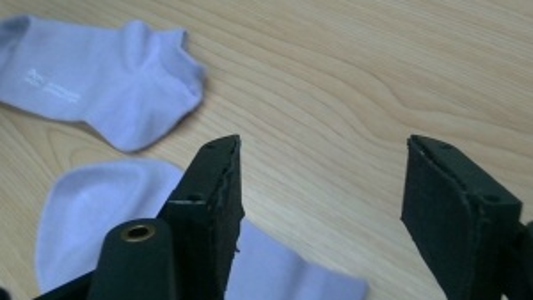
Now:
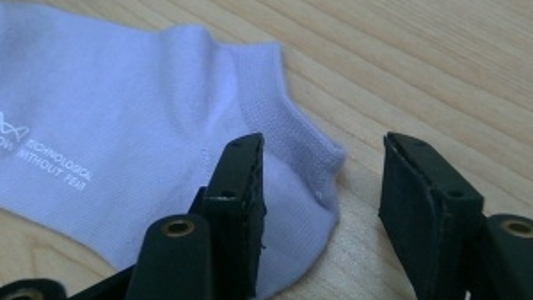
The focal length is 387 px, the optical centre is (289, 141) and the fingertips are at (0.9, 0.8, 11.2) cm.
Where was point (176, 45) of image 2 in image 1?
[127, 32]
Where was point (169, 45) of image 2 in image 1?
[124, 33]
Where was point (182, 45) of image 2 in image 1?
[130, 31]
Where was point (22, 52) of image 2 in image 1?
[45, 41]
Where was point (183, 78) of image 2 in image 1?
[130, 46]
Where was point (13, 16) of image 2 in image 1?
[40, 25]
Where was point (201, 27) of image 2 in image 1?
[141, 22]
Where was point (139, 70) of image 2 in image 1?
[109, 47]
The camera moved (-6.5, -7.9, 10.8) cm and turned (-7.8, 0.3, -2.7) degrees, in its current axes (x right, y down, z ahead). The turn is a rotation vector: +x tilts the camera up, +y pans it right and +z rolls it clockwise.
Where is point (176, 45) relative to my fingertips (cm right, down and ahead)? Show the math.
Same point in image 1: (127, 32)
Lens distortion: small
With the camera's turn undone = (127, 32) rotated by (7.8, -0.3, 2.7) degrees = (123, -36)
Disparity in y = -36 − 45 = -81 px
Pixels from centre = -36 − 141 = -177 px
Depth = (focal length × move down − pixels from centre × move ahead) / disparity = (387 × (-7.9) − (-177) × 10.8) / (-81) = (-3057.3 − (-1911.6)) / (-81) = -1145.7 / (-81) = 14.1 cm
Right of the camera = (x − centre x) × depth / focal length = (176 − 289) × 14.1 / 387 = -4.1 cm
Down from the camera = (y − centre y) × depth / focal length = (45 − 141) × 14.1 / 387 = -3.5 cm
Offset = (right, down, depth) − fingertips = (-4.1, -3.5, 14.1) − (0.9, 0.8, 11.2) = (-5.0, -4.3, 2.9) cm
If I closed now, would that point be between the fingertips? no
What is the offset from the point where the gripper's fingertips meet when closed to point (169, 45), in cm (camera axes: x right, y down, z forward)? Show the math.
Same point in image 1: (124, 33)
Lens distortion: small
With the camera's turn undone = (124, 33) rotated by (7.8, -0.3, 2.7) degrees = (120, -35)
Disparity in y = -35 − 45 = -80 px
Pixels from centre = -35 − 141 = -176 px
Depth = (focal length × move down − pixels from centre × move ahead) / disparity = (387 × (-7.9) − (-176) × 10.8) / (-80) = (-3057.3 − (-1900.8)) / (-80) = -1156.5 / (-80) = 14.5 cm
Right of the camera = (x − centre x) × depth / focal length = (169 − 289) × 14.5 / 387 = -4.5 cm
Down from the camera = (y − centre y) × depth / focal length = (45 − 141) × 14.5 / 387 = -3.6 cm
Offset = (right, down, depth) − fingertips = (-4.5, -3.6, 14.5) − (0.9, 0.8, 11.2) = (-5.4, -4.4, 3.3) cm
If I closed now, would that point be between the fingertips? no
